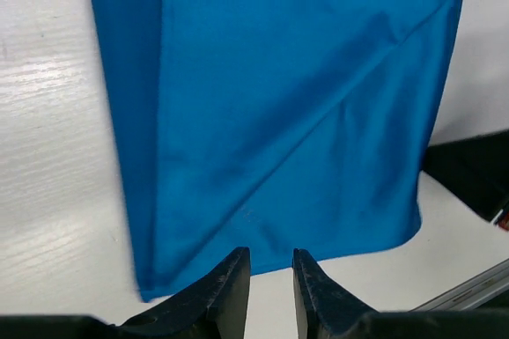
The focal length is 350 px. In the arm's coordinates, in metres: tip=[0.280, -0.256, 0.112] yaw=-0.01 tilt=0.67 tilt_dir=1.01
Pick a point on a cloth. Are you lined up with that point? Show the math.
Cloth: at (275, 121)
Going straight down, the gripper lands at: (219, 196)
Gap right in the picture: about 0.040 m
Gap up in the picture: about 0.048 m
Picture right, in the arm's axes = (cos(yaw), sin(yaw)) = (cos(-0.01), sin(-0.01)) = (1.000, -0.010)
Picture up, in the arm's axes = (-sin(yaw), cos(yaw)) = (0.010, 1.000)
Move = gap right * picture right + gap up * picture up = 0.040 * (1.000, -0.010) + 0.048 * (0.010, 1.000) = (0.040, 0.048) m
Target = tip + move = (0.280, -0.256) + (0.040, 0.048) = (0.320, -0.208) m
Length of the move = sqrt(0.040^2 + 0.048^2) = 0.062 m
Lined up (within 0.02 m)? 0.062 >= 0.02, so no
